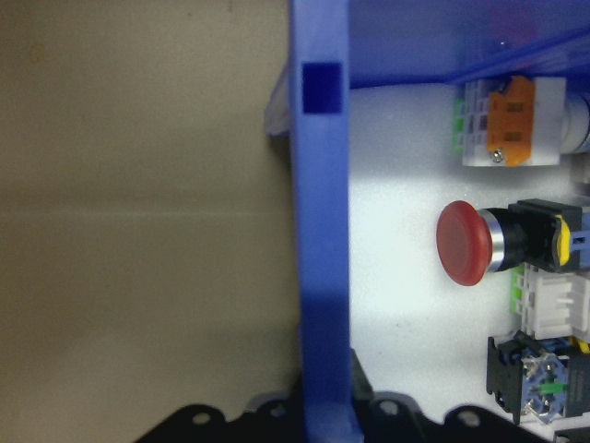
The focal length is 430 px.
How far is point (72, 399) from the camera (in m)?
0.237
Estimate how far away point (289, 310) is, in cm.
24.2
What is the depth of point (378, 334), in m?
0.250
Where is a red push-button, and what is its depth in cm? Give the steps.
Position in the image: (470, 243)
Edges: (464, 201), (464, 285)
Apparent size = 285 - 201 = 84 px
Actual size ≈ 4.4 cm
Depth = focal length · actual size / apparent size = 430 · 4.4 / 84 = 22.5 cm
